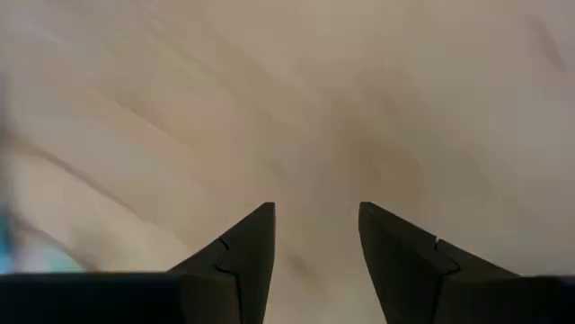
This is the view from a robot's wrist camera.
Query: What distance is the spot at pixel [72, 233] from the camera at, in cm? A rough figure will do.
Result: 17
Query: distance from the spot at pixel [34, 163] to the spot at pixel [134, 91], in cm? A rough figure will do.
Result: 8
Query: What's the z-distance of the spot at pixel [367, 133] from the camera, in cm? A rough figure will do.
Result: 12
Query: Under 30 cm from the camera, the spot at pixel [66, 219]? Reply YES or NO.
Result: YES
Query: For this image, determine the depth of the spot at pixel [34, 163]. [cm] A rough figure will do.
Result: 17
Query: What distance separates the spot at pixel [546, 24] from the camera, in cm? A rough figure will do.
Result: 10
